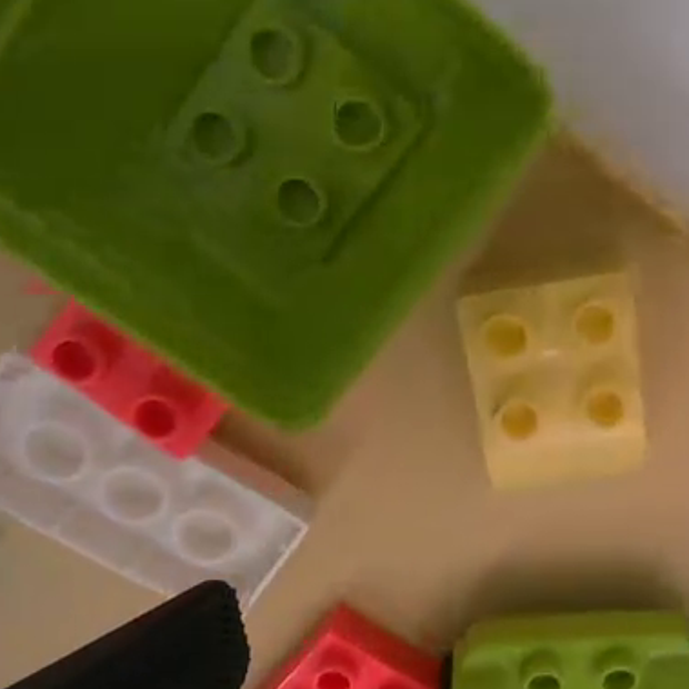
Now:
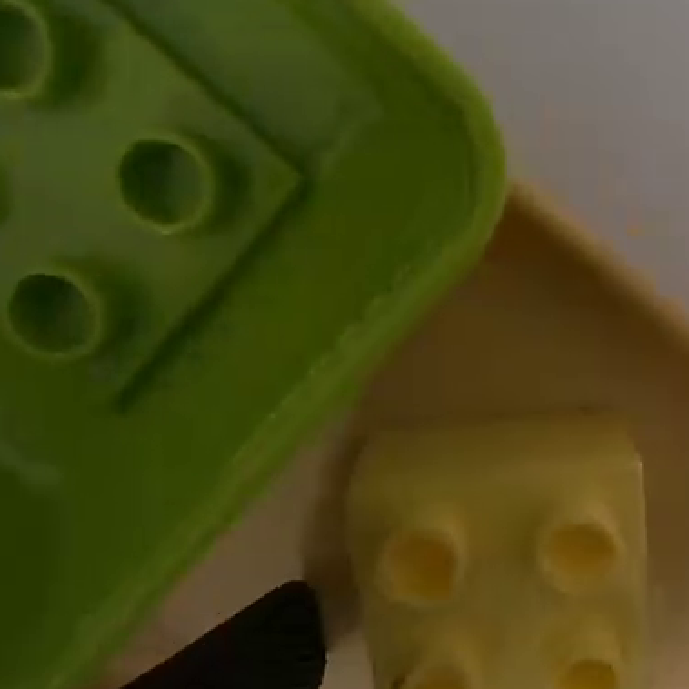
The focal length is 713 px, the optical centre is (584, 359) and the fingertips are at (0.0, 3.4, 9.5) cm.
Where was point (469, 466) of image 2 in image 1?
[531, 286]
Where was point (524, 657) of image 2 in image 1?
[569, 398]
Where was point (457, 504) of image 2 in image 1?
[526, 306]
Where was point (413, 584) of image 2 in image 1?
[501, 348]
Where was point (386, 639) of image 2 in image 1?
[486, 384]
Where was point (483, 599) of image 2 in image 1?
[543, 363]
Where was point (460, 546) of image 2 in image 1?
[528, 325]
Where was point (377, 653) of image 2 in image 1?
[480, 398]
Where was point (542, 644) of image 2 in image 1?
[577, 383]
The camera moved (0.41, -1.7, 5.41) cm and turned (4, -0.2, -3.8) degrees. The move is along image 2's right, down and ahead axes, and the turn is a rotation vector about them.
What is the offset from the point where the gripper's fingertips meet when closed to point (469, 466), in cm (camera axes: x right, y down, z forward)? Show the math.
Same point in image 1: (531, 286)
Lens distortion: small
Corrected for the turn = (531, 286) rotated by (-4, 0.2, 3.8) degrees = (537, 333)
Parallax in y = 333 - 466 = -133 px
Pixels from centre = 333 - 359 = -26 px
Depth = (focal length × move down - pixels from centre × move ahead) / parallax = (713 × (-1.7) - (-26) × 5.41) / (-133) = (-1212.1 - (-140.66)) / (-133) = -1071.44 / (-133) = 8.1 cm
Right of the camera = (x - centre x) × depth / focal length = (469 - 584) × 8.1 / 713 = -1.3 cm
Down from the camera = (y - centre y) × depth / focal length = (466 - 359) × 8.1 / 713 = 1.2 cm
Offset = (right, down, depth) - fingertips = (-1.3, 1.2, 8.1) - (0.0, 3.4, 9.5) = (-1.3, -2.2, -1.4) cm
If I closed now, would that point be between the fingertips? no
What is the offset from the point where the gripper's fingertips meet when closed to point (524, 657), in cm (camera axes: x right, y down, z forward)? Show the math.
Same point in image 1: (569, 398)
Lens distortion: small
Corrected for the turn = (569, 398) rotated by (-4, 0.2, 3.8) degrees = (567, 447)
Parallax in y = 447 - 657 = -210 px
Pixels from centre = 447 - 359 = 88 px
Depth = (focal length × move down - pixels from centre × move ahead) / parallax = (713 × (-1.7) - 88 × 5.41) / (-210) = (-1212.1 - 476.08) / (-210) = -1688.18 / (-210) = 8.0 cm
Right of the camera = (x - centre x) × depth / focal length = (524 - 584) × 8.0 / 713 = -0.7 cm
Down from the camera = (y - centre y) × depth / focal length = (657 - 359) × 8.0 / 713 = 3.3 cm
Offset = (right, down, depth) - fingertips = (-0.7, 3.3, 8.0) - (0.0, 3.4, 9.5) = (-0.7, -0.1, -1.5) cm
If I closed now, would that point be between the fingertips? yes
